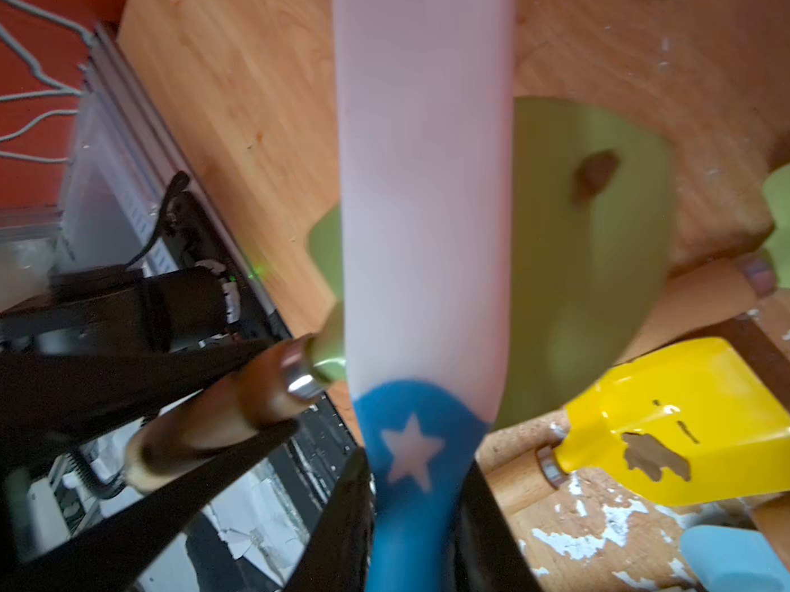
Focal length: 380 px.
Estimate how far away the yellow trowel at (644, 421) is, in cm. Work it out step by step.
Actual size: about 7.2 cm
Edge pixels: (635, 360), (656, 502)
Apparent size = sqrt((656 - 635)^2 + (502 - 360)^2) = 144 px
Depth = focal length * actual size / apparent size = 380 * 7.2 / 144 = 19.0 cm
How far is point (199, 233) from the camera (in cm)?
36.1
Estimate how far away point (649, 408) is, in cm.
19.0
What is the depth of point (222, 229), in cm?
35.3
